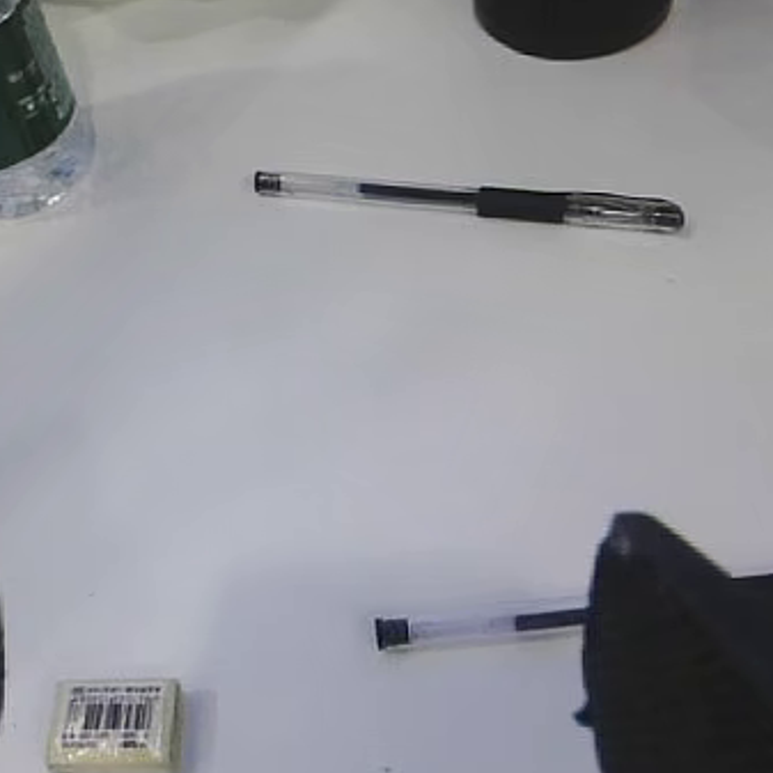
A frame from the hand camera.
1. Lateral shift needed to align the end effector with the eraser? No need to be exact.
Roughly 40mm left for the eraser.
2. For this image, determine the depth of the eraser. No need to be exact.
I'd say 287mm.
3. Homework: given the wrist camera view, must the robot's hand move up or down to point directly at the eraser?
Down.
